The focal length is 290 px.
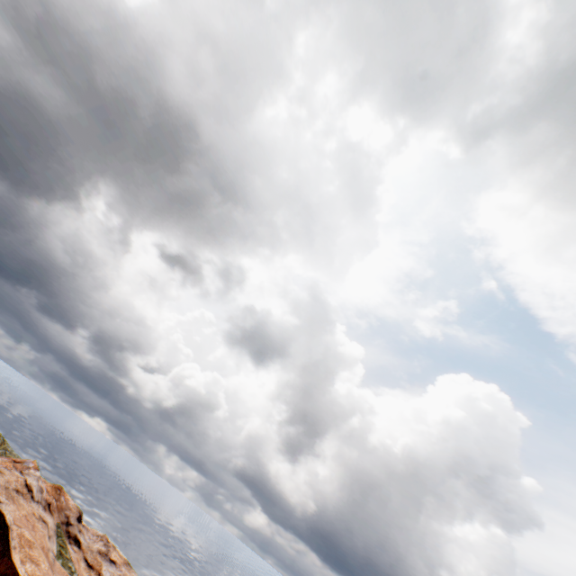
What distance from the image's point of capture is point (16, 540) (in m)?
23.3

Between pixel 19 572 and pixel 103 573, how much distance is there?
22.4 m

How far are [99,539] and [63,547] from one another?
7.48 m

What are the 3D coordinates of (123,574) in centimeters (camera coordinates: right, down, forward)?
(-2214, 3863, 3881)

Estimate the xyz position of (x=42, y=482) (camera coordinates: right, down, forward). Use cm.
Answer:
(-2813, 2235, 3303)

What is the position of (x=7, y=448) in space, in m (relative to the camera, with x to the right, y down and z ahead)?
(-36.05, 20.66, 37.03)

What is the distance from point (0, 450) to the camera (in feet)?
118

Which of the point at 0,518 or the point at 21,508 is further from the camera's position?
the point at 21,508

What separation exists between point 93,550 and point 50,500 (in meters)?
9.86

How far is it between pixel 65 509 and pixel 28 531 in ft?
36.2

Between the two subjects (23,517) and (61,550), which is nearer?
(23,517)

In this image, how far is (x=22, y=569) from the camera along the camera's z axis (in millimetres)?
21266

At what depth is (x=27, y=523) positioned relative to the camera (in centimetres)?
2767

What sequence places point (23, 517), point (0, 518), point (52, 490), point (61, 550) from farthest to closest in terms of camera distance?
point (52, 490), point (61, 550), point (23, 517), point (0, 518)

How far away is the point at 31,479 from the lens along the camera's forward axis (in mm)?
31312

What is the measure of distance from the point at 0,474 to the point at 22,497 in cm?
331

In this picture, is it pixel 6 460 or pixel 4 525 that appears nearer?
pixel 4 525

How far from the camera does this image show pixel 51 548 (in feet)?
100.0

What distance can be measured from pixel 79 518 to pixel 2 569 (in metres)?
20.5

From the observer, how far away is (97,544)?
125 feet

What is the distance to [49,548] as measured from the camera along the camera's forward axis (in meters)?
29.7

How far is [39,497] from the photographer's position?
3203cm

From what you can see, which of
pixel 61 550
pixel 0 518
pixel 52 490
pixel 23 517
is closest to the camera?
pixel 0 518
